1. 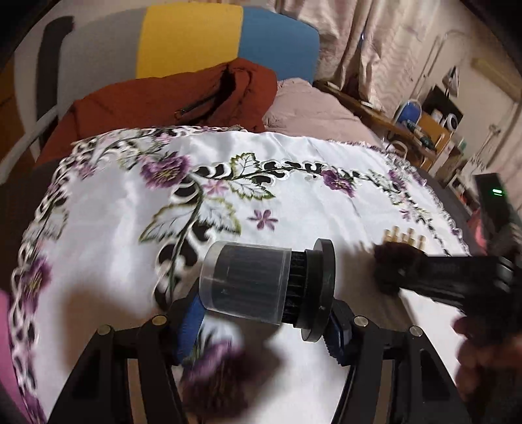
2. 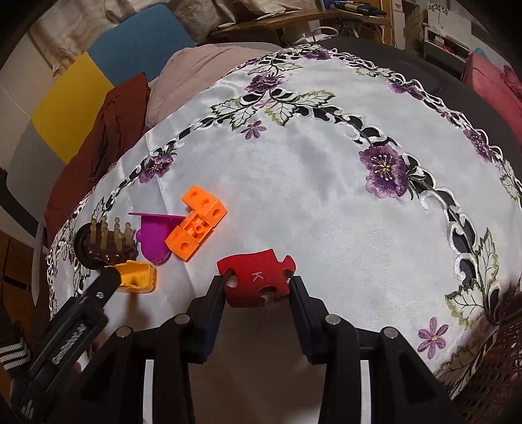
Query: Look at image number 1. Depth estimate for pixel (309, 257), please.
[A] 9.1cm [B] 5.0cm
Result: A
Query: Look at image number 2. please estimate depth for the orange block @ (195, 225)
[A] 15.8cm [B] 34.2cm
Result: A
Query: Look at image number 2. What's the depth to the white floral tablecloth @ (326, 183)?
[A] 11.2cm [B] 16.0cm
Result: B
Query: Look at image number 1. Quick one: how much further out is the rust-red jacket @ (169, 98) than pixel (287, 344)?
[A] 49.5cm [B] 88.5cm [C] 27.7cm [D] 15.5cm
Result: C
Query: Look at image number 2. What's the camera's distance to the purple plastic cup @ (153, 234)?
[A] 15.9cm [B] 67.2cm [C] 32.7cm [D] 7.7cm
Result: A
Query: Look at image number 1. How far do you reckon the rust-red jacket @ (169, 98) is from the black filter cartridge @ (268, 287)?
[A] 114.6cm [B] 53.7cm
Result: B
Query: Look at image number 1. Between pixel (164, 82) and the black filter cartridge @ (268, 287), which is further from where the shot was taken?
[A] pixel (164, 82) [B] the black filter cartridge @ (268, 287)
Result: A
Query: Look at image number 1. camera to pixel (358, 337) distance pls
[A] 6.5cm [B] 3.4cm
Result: A
